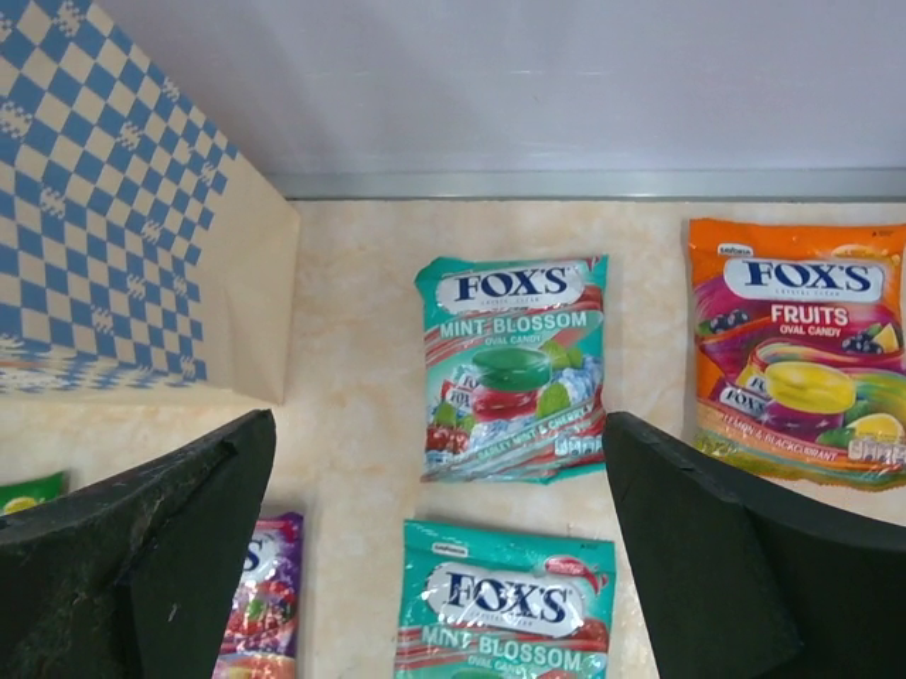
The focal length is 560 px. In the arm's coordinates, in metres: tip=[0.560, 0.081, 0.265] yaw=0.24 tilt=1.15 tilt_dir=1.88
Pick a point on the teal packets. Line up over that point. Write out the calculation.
Teal packets: pixel (513, 368)
Spot straight below the gripper: (488, 466)
Error right in the picture ≈ 0.017 m
Error up in the picture ≈ 0.062 m
Picture right, in the arm's axes = (cos(yaw), sin(yaw)) = (cos(0.24), sin(0.24)) = (0.971, 0.238)
Picture up, in the arm's axes = (-sin(yaw), cos(yaw)) = (-0.238, 0.971)
Move = error right * picture right + error up * picture up = 0.017 * (0.971, 0.238) + 0.062 * (-0.238, 0.971) = (0.002, 0.064) m
Target = tip + move = (0.560, 0.081) + (0.002, 0.064) = (0.562, 0.145) m
Distance to move = sqrt(0.002^2 + 0.064^2) = 0.064 m
Already lined up (within 0.02 m)? 0.064 >= 0.02, so no
